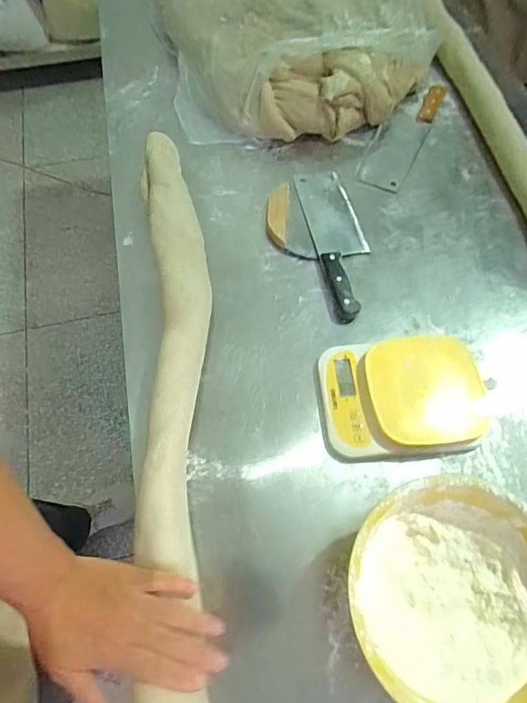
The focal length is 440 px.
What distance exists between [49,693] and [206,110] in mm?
1136

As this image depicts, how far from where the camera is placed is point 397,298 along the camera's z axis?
2.106 feet

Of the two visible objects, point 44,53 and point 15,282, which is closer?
point 15,282

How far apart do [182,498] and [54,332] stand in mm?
1206

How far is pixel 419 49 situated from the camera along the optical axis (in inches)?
32.08

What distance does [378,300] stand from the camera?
0.640 metres

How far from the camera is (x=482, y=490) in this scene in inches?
16.68

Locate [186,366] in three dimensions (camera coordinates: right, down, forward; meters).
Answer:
(-0.092, 0.018, 0.535)

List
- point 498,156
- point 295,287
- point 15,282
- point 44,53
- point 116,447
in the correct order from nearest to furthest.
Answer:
point 295,287 → point 498,156 → point 116,447 → point 15,282 → point 44,53

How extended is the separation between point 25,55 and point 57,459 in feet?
5.426

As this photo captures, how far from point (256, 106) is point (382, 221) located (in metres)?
0.280

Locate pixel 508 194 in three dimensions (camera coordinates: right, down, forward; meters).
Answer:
(0.402, -0.257, 0.724)

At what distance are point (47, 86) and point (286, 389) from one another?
6.848 ft

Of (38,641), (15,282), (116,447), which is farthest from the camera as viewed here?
(15,282)

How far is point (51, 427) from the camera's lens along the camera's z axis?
1345 millimetres

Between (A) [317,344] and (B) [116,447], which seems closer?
(A) [317,344]

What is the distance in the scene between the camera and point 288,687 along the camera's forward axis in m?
0.419

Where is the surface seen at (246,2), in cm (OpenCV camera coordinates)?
(-2.9, -63.3, 83.3)

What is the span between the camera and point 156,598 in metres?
0.425

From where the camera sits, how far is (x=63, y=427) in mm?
1347

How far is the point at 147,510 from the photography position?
46.1 centimetres

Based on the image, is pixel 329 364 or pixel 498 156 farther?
pixel 498 156

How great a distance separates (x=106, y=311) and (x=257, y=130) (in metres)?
0.961
